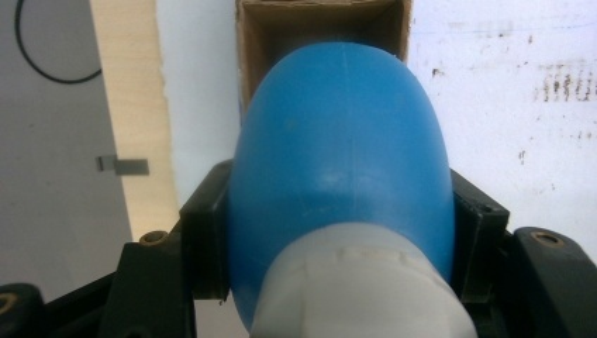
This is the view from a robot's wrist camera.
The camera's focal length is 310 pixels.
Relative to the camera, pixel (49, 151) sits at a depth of 108.3 centimeters.
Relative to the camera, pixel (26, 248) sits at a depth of 118.2 centimeters.
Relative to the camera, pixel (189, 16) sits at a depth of 33.9 centimeters.
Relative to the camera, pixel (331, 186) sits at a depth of 7.0 centimeters.
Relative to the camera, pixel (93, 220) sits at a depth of 114.2 centimeters.
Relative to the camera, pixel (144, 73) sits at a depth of 36.2 centimeters.
